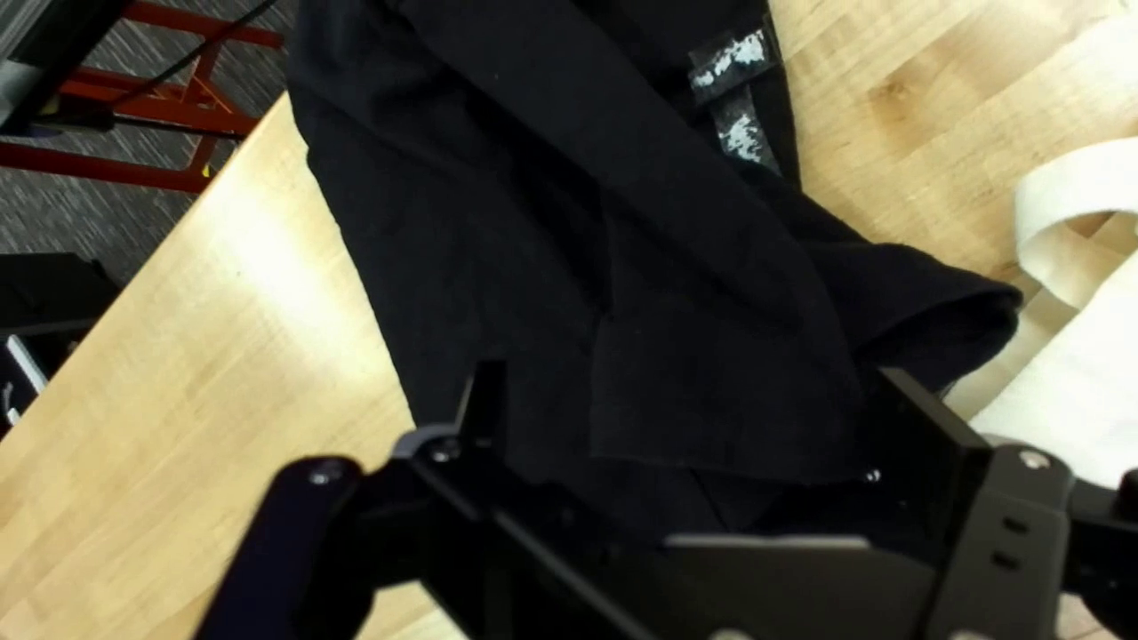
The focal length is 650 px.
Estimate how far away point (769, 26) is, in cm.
22.6
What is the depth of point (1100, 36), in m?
0.202
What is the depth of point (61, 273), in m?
1.561
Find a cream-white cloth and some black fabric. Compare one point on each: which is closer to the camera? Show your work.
Cream-white cloth: at (1061, 379), depth ≈ 19.1 cm
Black fabric: at (606, 256), depth ≈ 22.9 cm
Compare the depths: 19.1 < 22.9
Answer: cream-white cloth
